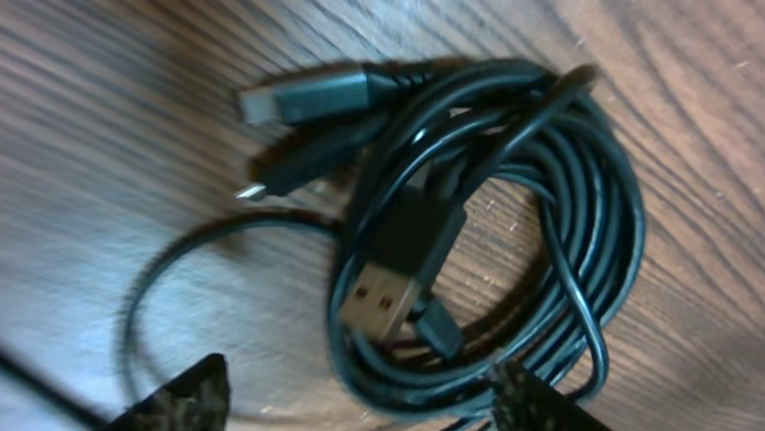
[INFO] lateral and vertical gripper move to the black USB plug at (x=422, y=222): 14 mm to the right; 28 mm up
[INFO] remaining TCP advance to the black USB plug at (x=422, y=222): 24 mm
